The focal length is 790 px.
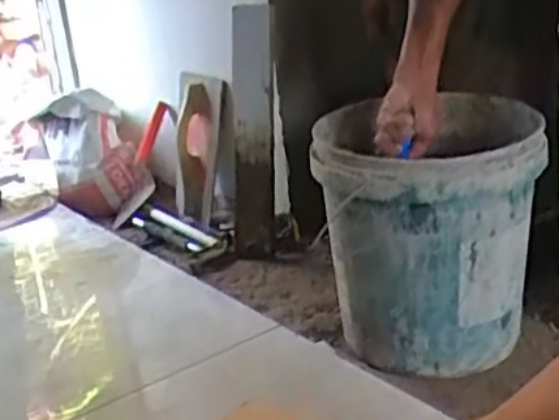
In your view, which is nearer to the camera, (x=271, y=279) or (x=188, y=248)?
(x=271, y=279)

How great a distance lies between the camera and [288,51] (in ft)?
3.897

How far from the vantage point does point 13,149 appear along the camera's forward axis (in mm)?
2803

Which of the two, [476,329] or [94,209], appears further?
[94,209]

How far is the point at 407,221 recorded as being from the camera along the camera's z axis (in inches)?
37.17

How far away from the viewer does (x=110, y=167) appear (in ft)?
5.550

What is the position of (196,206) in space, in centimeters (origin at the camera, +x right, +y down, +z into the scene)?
(-16.8, -0.7, 158.5)

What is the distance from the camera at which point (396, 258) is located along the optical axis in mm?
991

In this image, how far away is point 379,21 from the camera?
45.36 inches

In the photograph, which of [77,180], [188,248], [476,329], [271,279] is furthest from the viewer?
[77,180]

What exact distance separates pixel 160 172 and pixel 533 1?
83.4 centimetres

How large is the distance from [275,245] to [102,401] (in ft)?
1.752

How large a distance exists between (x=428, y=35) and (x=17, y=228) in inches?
41.95

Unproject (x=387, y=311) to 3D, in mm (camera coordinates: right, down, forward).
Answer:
(140, 131, 1034)

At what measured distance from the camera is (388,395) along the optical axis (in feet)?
3.108

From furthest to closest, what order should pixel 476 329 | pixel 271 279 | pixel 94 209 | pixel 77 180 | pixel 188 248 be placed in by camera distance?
pixel 94 209
pixel 77 180
pixel 188 248
pixel 271 279
pixel 476 329

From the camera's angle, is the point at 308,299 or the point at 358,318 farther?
the point at 308,299

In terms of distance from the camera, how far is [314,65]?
50.13 inches

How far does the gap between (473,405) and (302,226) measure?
54.3cm

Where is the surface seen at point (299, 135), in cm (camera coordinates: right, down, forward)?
(3.3, -12.6, 133.5)

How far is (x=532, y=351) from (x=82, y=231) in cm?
91.2

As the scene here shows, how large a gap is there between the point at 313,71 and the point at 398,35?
16.3 centimetres

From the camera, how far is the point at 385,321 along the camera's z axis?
1.046 metres
